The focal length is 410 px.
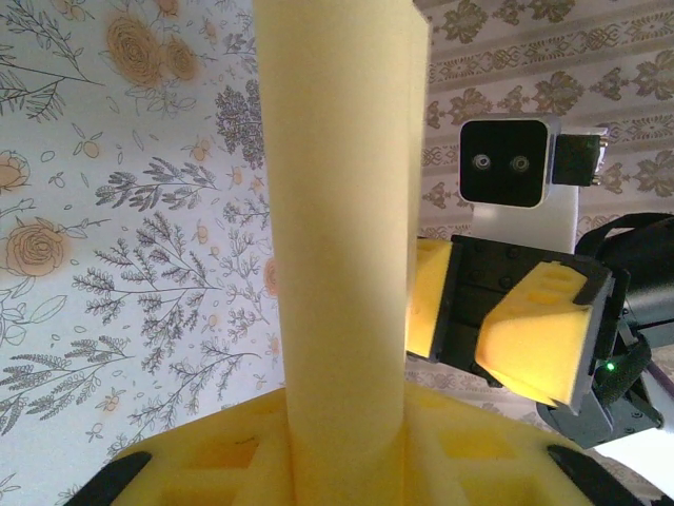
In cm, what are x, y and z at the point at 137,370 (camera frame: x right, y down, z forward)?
(-12.8, 7.4, 25.7)

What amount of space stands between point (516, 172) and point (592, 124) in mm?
545

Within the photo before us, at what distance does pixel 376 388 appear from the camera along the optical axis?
6.6cm

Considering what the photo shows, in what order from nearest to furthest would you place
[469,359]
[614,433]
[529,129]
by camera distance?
1. [529,129]
2. [469,359]
3. [614,433]

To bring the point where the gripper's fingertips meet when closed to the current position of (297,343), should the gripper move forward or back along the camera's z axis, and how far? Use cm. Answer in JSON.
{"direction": "back", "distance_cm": 2.9}

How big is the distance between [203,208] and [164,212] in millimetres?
39

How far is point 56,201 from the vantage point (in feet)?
0.71

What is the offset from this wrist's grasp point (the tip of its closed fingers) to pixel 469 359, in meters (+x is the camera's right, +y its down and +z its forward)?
(0.062, 0.019, 0.110)

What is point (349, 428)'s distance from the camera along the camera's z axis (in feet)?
0.21

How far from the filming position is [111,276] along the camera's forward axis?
24.2 cm

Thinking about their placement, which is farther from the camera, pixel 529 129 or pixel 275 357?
pixel 275 357

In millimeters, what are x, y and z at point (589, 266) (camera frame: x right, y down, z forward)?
(99, 5, 162)

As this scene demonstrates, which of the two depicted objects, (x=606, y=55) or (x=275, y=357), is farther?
(x=606, y=55)

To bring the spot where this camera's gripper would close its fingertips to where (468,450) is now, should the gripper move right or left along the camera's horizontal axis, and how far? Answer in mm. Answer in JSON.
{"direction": "right", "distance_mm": 20}

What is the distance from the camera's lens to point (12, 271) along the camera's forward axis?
0.639 feet

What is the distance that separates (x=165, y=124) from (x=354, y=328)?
0.903 ft

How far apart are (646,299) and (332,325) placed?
0.23m

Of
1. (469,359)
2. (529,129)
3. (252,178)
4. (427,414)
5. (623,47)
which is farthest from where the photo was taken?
(623,47)

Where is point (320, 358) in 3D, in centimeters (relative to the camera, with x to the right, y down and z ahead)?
(-0.3, 1.6, 6.3)

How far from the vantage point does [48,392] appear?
207 millimetres

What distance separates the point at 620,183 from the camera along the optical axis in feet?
2.00

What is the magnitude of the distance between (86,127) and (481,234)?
228mm

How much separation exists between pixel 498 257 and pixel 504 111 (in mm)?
556

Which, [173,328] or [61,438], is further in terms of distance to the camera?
[173,328]

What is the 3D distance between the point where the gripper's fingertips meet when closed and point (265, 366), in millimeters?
310

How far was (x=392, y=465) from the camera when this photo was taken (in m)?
0.07

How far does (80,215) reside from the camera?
8.93 inches
